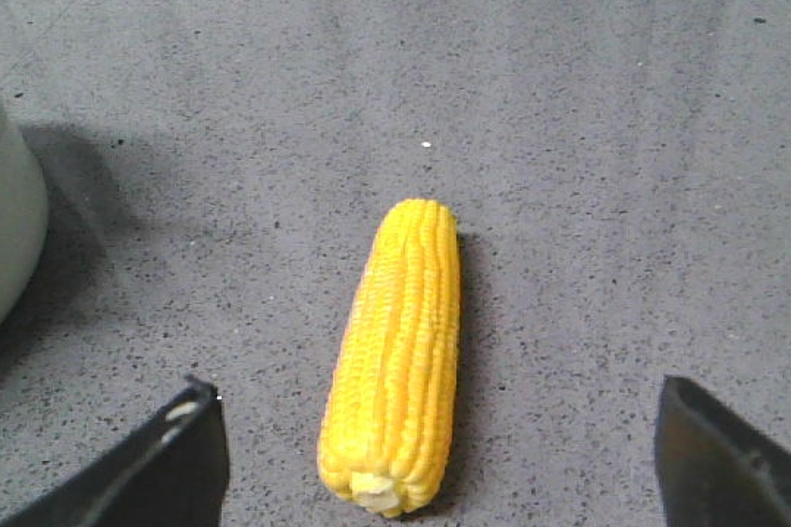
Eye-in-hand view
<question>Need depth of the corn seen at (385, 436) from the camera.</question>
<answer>around 10.5 inches</answer>
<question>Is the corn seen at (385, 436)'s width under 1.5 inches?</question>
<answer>no</answer>
